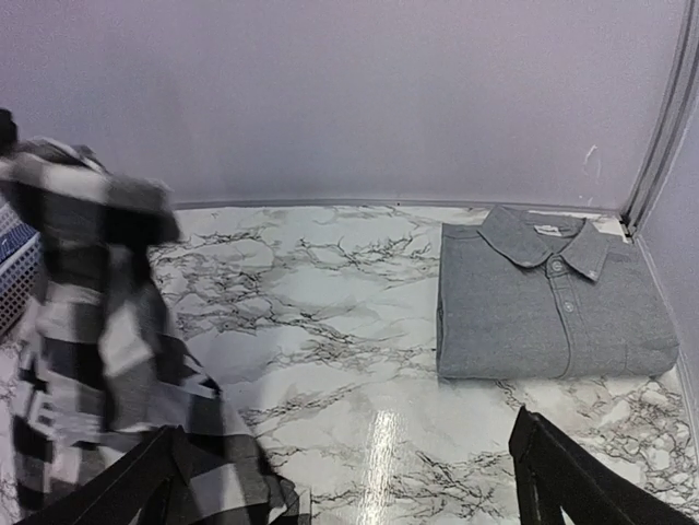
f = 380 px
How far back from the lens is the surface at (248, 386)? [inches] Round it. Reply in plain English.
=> That's 14 in.
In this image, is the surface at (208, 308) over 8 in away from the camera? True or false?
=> true
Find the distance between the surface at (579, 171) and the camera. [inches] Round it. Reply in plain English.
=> It's 18 in away.
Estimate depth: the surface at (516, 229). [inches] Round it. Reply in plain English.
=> About 16 in from the camera.
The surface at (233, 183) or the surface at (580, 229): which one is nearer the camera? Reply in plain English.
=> The surface at (580, 229) is nearer the lens.
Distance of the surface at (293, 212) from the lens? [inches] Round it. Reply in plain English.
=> Looks like 22 in.
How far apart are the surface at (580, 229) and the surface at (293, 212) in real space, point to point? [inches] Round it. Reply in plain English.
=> Close to 16 in.
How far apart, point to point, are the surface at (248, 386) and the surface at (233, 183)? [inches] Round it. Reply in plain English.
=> About 13 in, straight-line.
